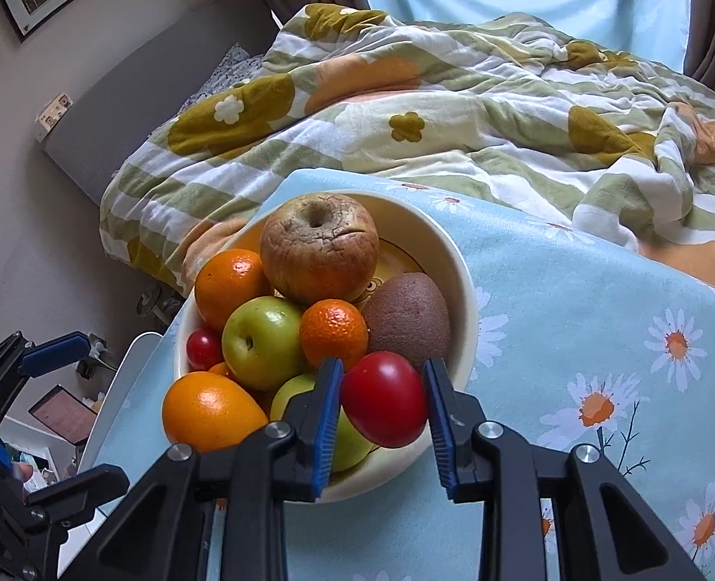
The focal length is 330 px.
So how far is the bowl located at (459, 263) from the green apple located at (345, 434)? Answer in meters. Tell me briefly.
Approximately 0.104 m.
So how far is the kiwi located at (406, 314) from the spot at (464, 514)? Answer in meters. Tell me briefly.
Approximately 0.113 m.
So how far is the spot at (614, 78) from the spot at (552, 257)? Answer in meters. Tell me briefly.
Approximately 0.784 m.
